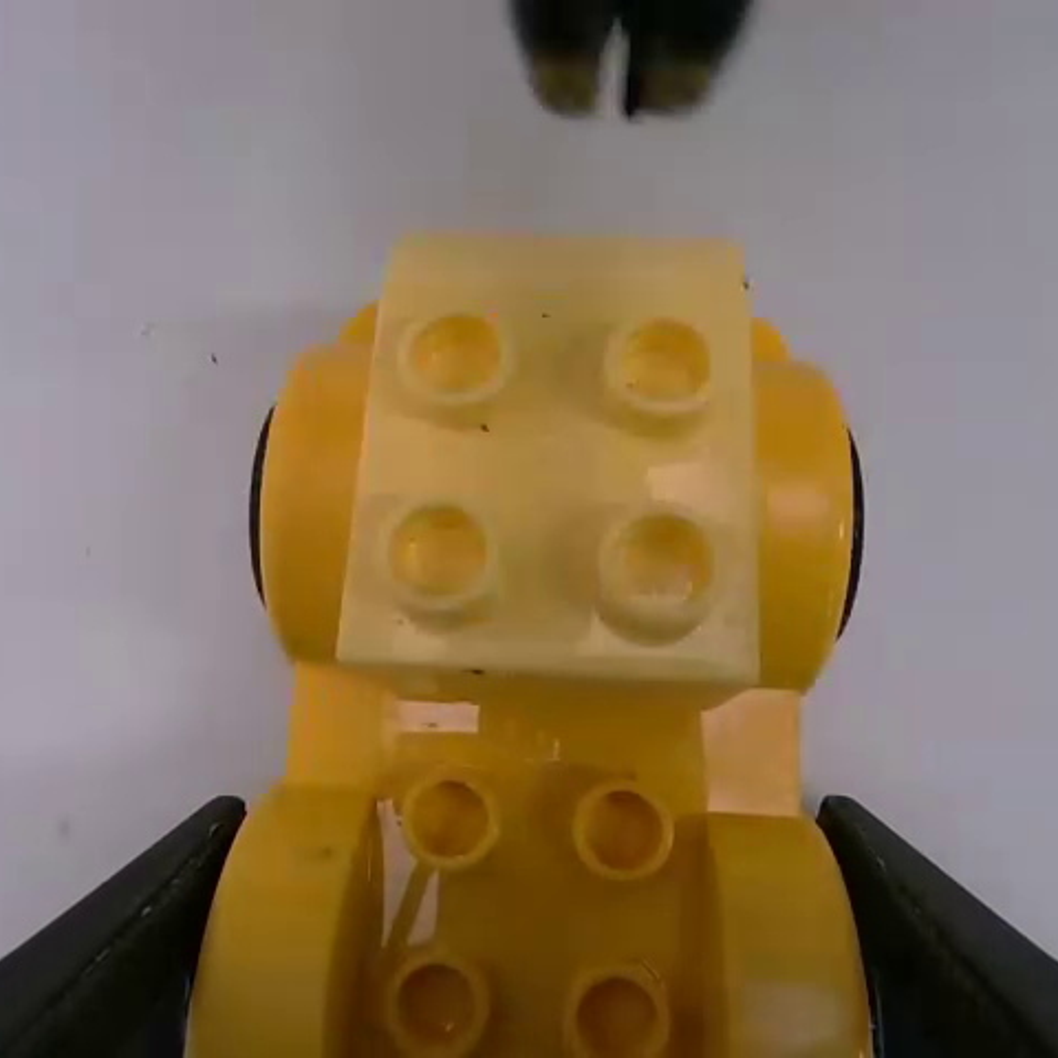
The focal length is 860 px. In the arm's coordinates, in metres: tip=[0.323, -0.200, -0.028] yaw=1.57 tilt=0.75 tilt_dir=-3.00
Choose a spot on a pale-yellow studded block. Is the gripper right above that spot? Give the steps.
Pale-yellow studded block: pixel (554, 523)
Spot straight below the gripper: (521, 849)
Gap right in the picture ≈ 0.007 m
Gap up in the picture ≈ 0.028 m
Picture right, in the arm's axes = (cos(yaw), sin(yaw)) = (cos(1.57), sin(1.57)) = (0.001, 1.000)
Picture up, in the arm's axes = (-sin(yaw), cos(yaw)) = (-1.000, 0.001)
Move = gap right · picture right + gap up · picture up = 0.007 · (0.001, 1.000) + 0.028 · (-1.000, 0.001) = (-0.028, 0.007) m
Goal = tip + move = (0.323, -0.200) + (-0.028, 0.007) = (0.295, -0.193) m
Distance to move = √((-0.028)² + 0.007²) = 0.029 m
Lined up (within 0.02 m)? 0.029 ≥ 0.02, so no
